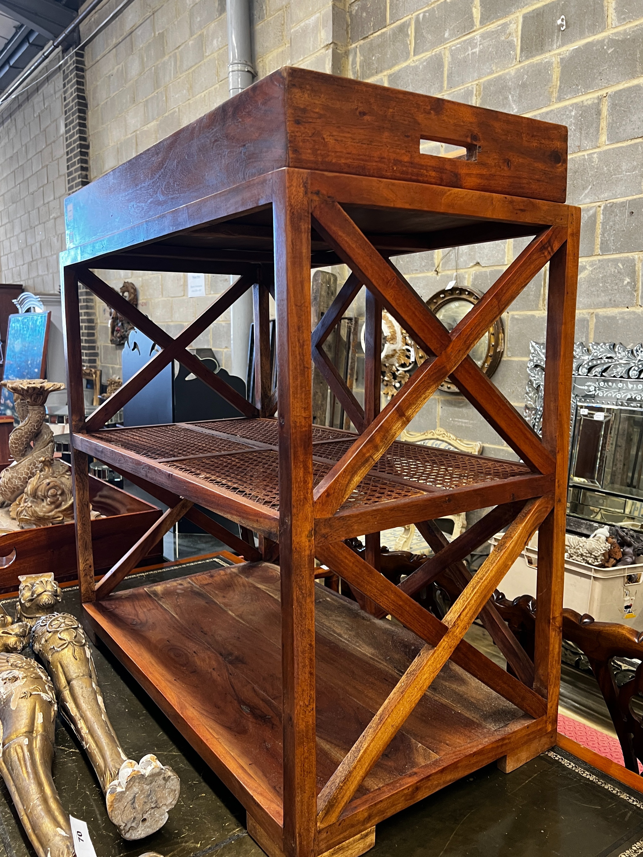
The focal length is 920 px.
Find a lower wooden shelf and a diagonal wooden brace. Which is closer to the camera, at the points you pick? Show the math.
Lower wooden shelf: at (245, 689), depth ~ 150.0 cm
Diagonal wooden brace: at (425, 667), depth ~ 124.6 cm
Depths: 124.6 < 150.0
Answer: diagonal wooden brace
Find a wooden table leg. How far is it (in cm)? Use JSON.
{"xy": [560, 452], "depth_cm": 138.4}
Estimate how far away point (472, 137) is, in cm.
121.4
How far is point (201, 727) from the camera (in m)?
1.38
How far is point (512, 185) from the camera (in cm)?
126.5
